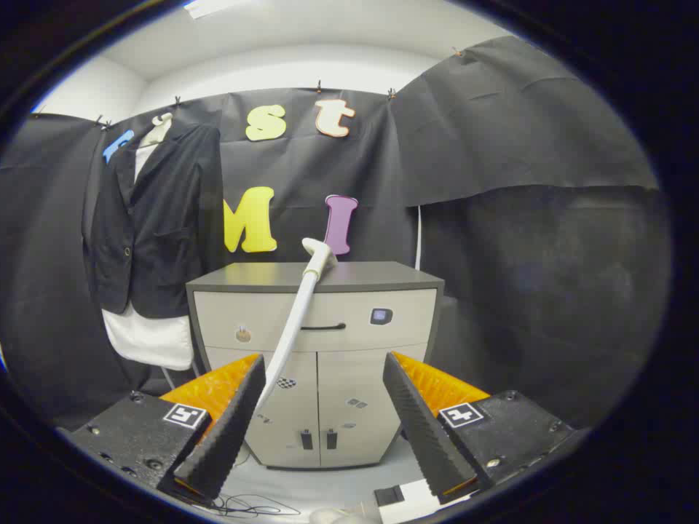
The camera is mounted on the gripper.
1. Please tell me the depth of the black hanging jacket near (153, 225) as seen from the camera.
17.0 inches
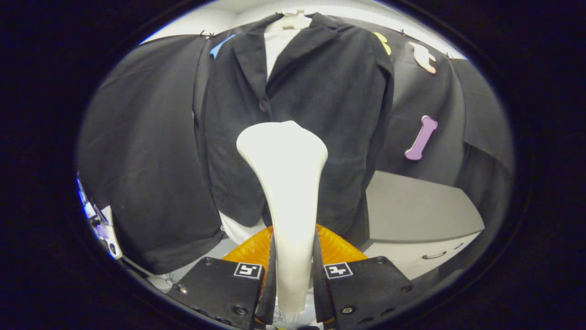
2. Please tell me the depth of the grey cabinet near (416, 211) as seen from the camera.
9.9 inches
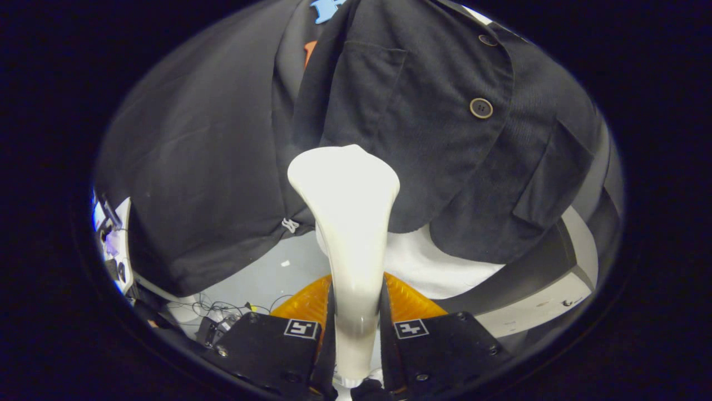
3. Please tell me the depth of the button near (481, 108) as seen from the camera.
4.3 inches
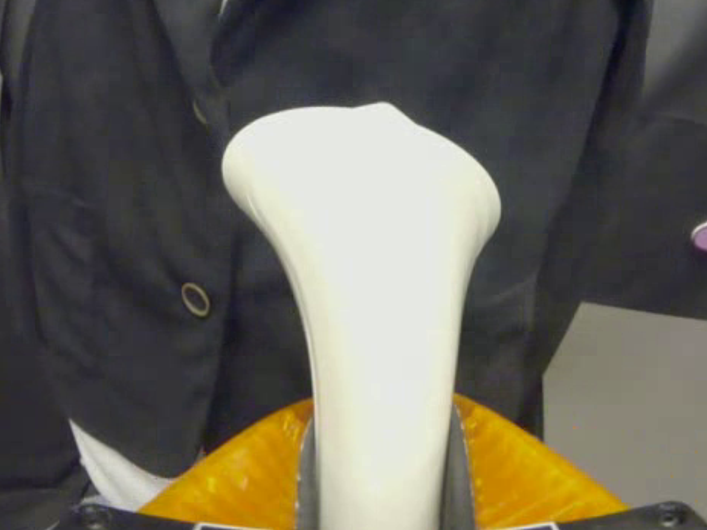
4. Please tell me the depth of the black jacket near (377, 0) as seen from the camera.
8.2 inches
